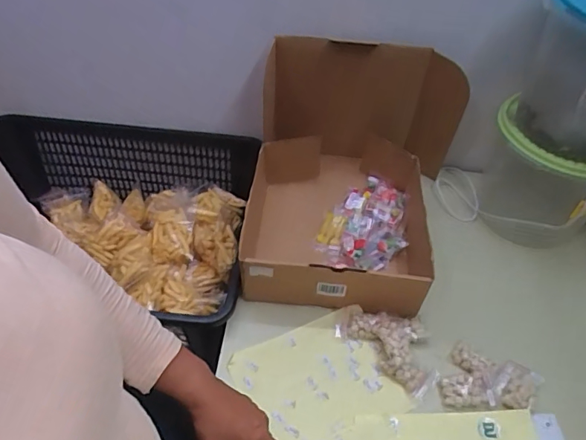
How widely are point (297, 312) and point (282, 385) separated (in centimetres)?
11.4

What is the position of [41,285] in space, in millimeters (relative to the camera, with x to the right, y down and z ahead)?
(-120, 31, 218)

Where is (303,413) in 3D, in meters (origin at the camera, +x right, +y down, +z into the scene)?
(0.014, 0.248, 0.591)

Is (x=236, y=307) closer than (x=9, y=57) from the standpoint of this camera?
Yes

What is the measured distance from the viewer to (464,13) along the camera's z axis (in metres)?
1.04

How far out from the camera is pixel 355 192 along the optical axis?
84.3cm

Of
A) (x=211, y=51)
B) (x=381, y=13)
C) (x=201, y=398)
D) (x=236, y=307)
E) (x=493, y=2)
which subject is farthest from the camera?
(x=381, y=13)

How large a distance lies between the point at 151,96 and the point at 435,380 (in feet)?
2.26

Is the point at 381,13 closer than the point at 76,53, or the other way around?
the point at 76,53

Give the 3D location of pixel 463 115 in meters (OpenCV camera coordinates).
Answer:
(0.310, -0.190, 0.838)

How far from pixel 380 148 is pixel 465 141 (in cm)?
17.0

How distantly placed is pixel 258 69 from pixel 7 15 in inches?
17.16

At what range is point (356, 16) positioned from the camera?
3.941ft

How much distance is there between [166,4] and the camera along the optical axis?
2.389ft

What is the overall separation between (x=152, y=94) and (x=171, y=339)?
55.0cm

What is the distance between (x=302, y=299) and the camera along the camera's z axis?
0.71 m

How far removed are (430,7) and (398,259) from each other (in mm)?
622

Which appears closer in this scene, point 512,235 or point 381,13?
point 512,235

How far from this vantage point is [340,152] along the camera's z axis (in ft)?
3.02

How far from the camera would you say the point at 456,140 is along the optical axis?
0.89 metres

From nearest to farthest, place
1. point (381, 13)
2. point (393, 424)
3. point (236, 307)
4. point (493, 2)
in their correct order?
point (393, 424) < point (236, 307) < point (493, 2) < point (381, 13)

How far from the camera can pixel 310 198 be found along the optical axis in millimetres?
866

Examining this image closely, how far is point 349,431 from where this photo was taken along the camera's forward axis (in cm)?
57.2
